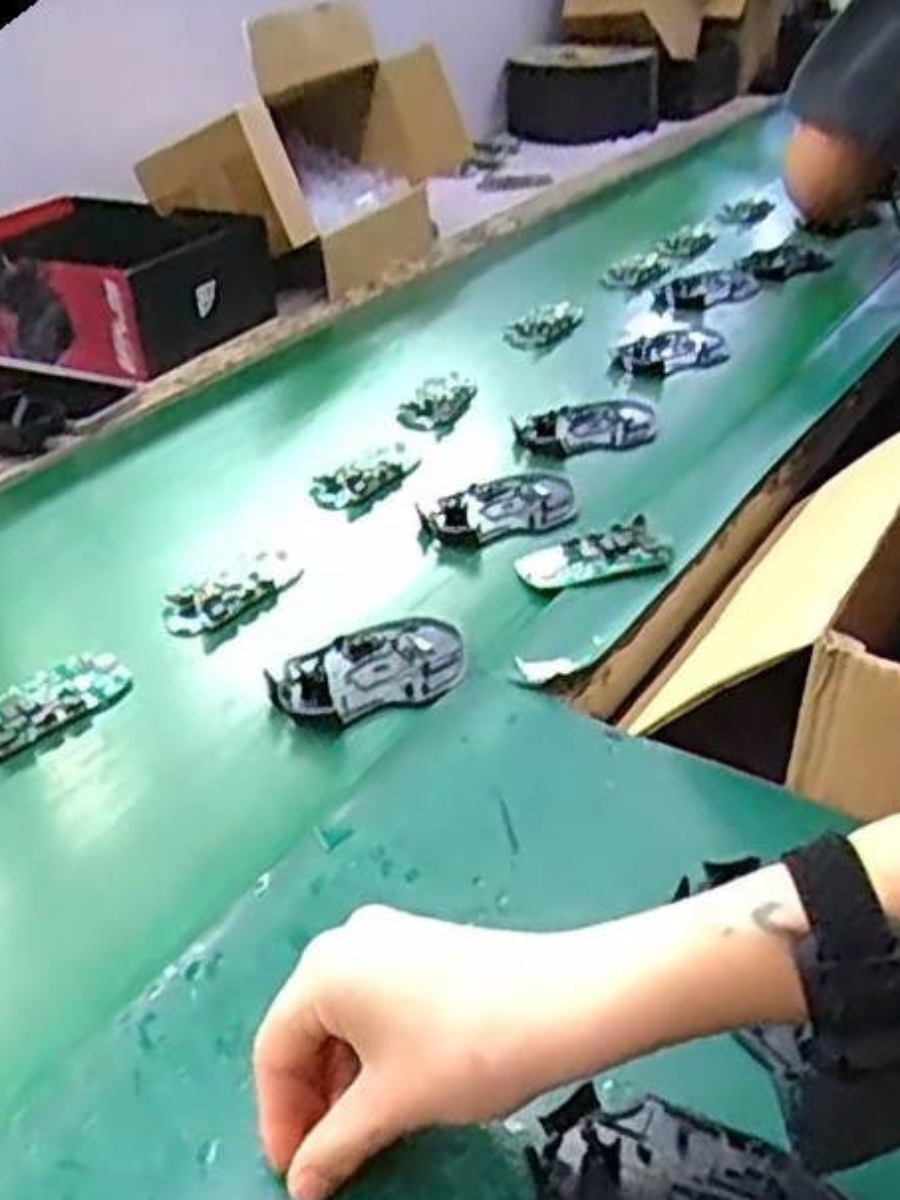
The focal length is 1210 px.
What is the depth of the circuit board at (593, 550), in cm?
74.3
